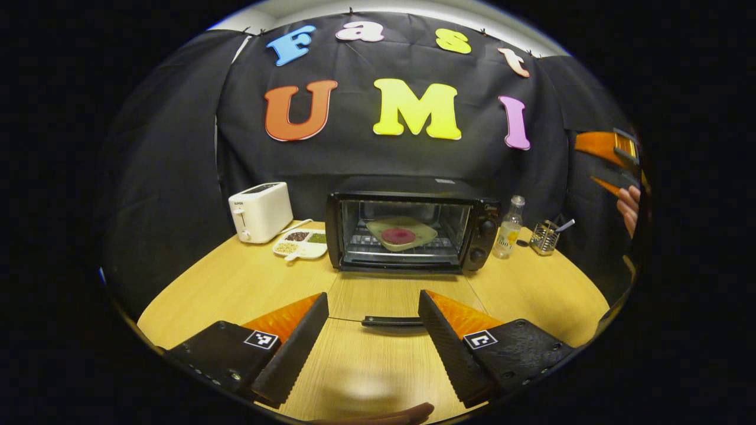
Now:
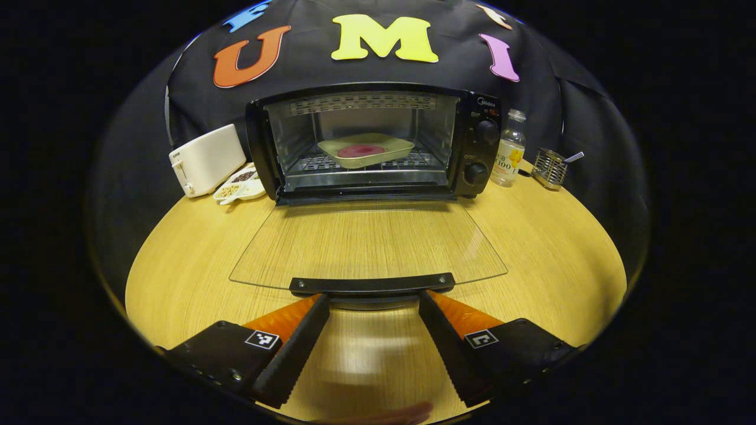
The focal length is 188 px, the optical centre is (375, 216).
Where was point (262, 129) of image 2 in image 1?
[337, 216]
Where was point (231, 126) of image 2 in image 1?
[285, 184]
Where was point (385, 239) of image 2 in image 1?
[414, 300]
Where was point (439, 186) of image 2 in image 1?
[452, 264]
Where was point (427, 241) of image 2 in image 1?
hidden
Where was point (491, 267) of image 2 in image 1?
hidden
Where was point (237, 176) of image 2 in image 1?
[289, 234]
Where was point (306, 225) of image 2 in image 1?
[359, 287]
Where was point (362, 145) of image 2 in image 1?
[398, 228]
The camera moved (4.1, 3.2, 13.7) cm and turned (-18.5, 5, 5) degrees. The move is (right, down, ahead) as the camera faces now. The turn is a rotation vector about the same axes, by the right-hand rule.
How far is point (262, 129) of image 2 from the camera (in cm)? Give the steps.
Match in image 1: (337, 216)
Lens distortion: too large to triangulate
Depth by eye ≈ 19.4 cm
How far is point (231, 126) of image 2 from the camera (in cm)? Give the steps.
Match in image 1: (285, 184)
Lens distortion: too large to triangulate
Depth by eye ≈ 37.2 cm
